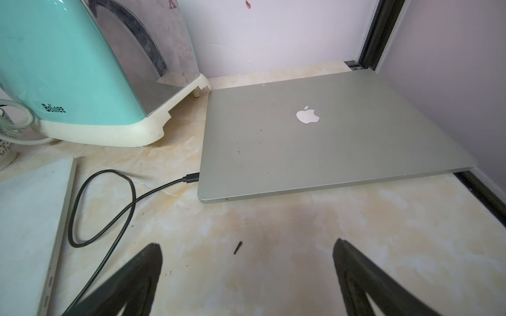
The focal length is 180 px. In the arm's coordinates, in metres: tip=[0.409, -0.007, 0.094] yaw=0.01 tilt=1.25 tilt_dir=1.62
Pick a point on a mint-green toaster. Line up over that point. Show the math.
Mint-green toaster: pixel (68, 68)
Where the gripper would land: (258, 289)
Gap right in the image ~ -0.188 m
Gap up in the image ~ 0.158 m
Image right, in the arm's axes = (cos(yaw), sin(yaw)) = (cos(0.01), sin(0.01)) = (1.000, 0.010)
Image up, in the arm's axes = (-sin(yaw), cos(yaw)) = (-0.010, 1.000)
Move = gap right * image right + gap up * image up = -0.188 * (1.000, 0.010) + 0.158 * (-0.010, 1.000) = (-0.190, 0.156) m
Target = tip + move = (0.409, -0.007) + (-0.190, 0.156) = (0.219, 0.149) m
Length of the move = sqrt((-0.190)**2 + 0.156**2) = 0.246 m
Lined up already (within 0.02 m)? 0.246 >= 0.02, so no
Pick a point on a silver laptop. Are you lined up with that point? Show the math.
Silver laptop: pixel (315, 153)
Where the gripper would land: (258, 289)
Gap right in the image ~ 0.079 m
Gap up in the image ~ 0.136 m
Image right, in the arm's axes = (cos(yaw), sin(yaw)) = (cos(0.01), sin(0.01)) = (1.000, 0.010)
Image up, in the arm's axes = (-sin(yaw), cos(yaw)) = (-0.010, 1.000)
Move = gap right * image right + gap up * image up = 0.079 * (1.000, 0.010) + 0.136 * (-0.010, 1.000) = (0.078, 0.137) m
Target = tip + move = (0.409, -0.007) + (0.078, 0.137) = (0.487, 0.130) m
Length of the move = sqrt(0.078**2 + 0.137**2) = 0.158 m
Lined up (within 0.02 m)? 0.158 >= 0.02, so no
